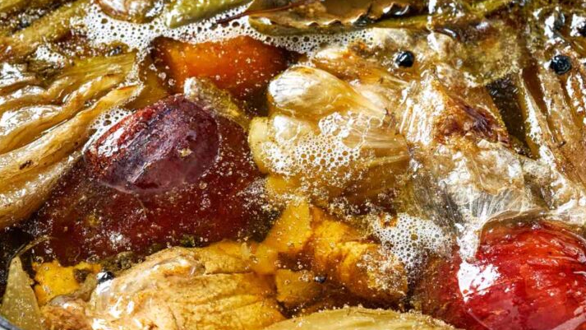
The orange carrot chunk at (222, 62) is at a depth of 579 millimetres.
